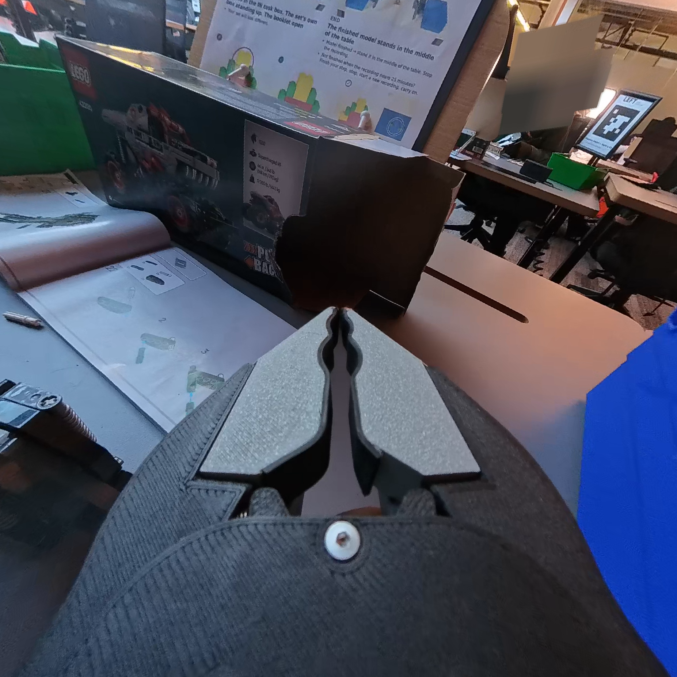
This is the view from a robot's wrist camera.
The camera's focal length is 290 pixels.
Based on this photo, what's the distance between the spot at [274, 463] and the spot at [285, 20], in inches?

Roughly 17.8 inches

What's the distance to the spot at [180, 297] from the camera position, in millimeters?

Roughly 259 millimeters

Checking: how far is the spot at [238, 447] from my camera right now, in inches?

Roughly 2.8 inches

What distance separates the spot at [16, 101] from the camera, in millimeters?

Roughly 309 millimeters

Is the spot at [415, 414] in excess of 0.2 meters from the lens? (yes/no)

No

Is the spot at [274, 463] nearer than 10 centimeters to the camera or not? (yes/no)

Yes

